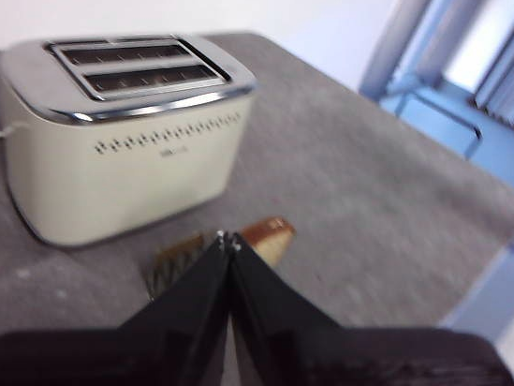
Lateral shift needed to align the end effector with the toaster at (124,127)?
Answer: Best guess: 3.6 inches to the left.
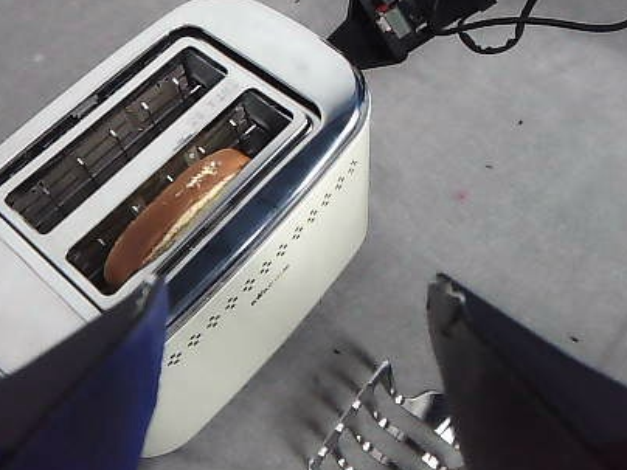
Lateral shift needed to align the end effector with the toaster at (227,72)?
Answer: Best guess: 1.7 inches to the left.
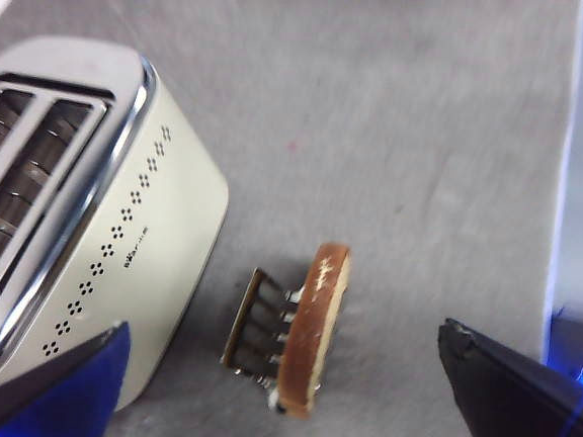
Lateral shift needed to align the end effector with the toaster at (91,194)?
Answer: Best guess: 4.7 inches to the left.
